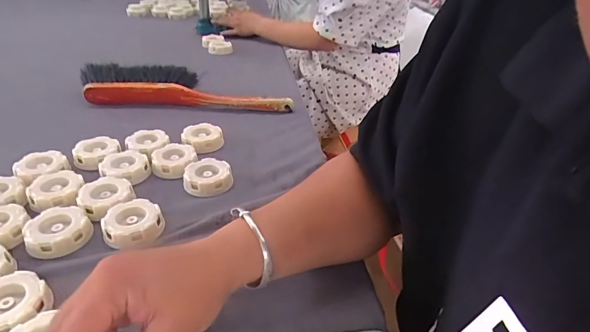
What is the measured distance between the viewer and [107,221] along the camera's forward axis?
0.41 m

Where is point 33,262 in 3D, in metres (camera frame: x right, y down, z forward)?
(-0.259, 0.095, 0.379)

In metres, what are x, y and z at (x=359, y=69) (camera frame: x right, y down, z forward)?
(0.179, -0.267, 1.063)

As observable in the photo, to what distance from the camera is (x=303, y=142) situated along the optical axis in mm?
598

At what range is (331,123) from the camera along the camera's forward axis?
113.1 centimetres

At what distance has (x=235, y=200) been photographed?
47.1 centimetres

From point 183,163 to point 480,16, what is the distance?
38.7 cm

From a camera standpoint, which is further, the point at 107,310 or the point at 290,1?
the point at 290,1

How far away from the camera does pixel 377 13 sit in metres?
0.94

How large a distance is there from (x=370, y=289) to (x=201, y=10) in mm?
925

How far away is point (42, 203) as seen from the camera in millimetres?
430

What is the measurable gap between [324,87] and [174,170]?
66.6 cm

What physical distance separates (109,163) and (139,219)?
119 mm

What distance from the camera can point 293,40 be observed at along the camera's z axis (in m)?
0.93

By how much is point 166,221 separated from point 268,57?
720 mm

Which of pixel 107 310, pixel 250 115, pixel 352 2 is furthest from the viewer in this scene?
pixel 352 2

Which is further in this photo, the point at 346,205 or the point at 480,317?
the point at 346,205

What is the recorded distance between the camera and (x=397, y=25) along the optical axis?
3.325ft

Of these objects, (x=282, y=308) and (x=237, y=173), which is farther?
(x=237, y=173)

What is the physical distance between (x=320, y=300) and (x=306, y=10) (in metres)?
1.55

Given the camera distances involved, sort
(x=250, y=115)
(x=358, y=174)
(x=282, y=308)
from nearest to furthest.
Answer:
(x=282, y=308), (x=358, y=174), (x=250, y=115)

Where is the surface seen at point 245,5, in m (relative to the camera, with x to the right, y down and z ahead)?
(-0.138, -0.444, 1.058)

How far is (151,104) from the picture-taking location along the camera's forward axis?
683 millimetres
